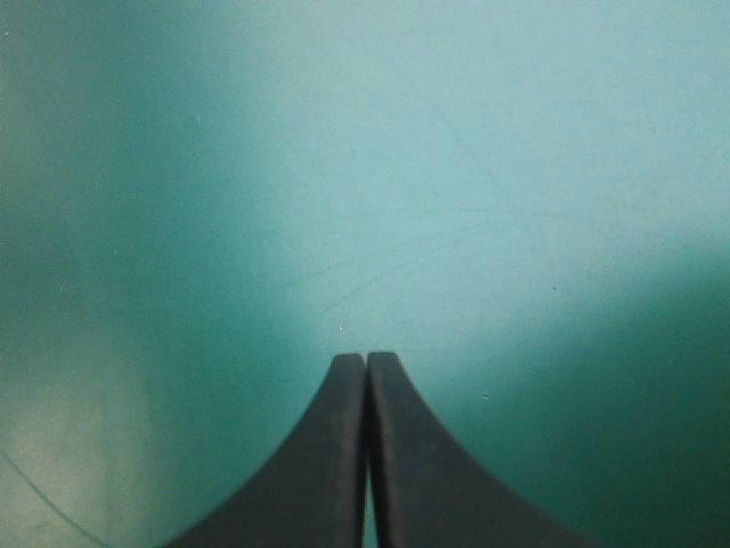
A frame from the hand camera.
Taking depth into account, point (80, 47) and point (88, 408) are 0.198 metres apart.
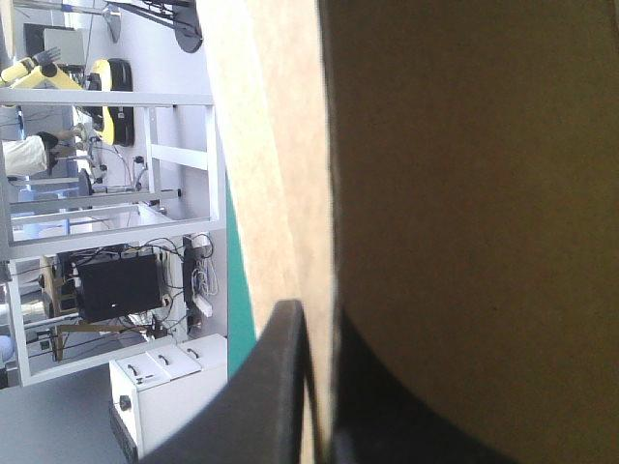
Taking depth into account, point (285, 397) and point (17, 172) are 3.924 metres apart.
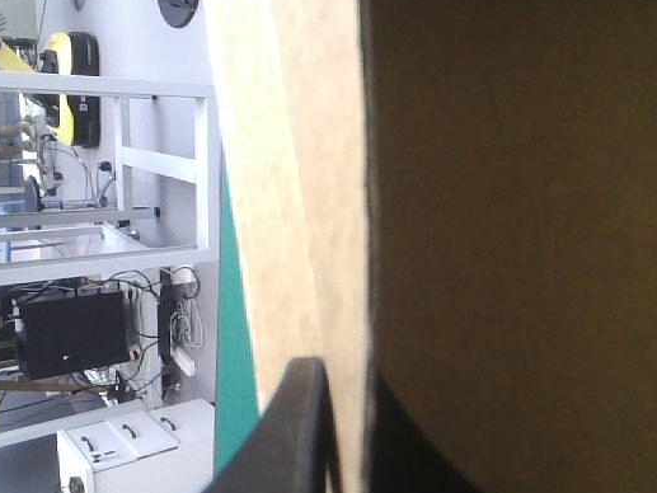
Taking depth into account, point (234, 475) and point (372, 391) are 0.028 metres apart.
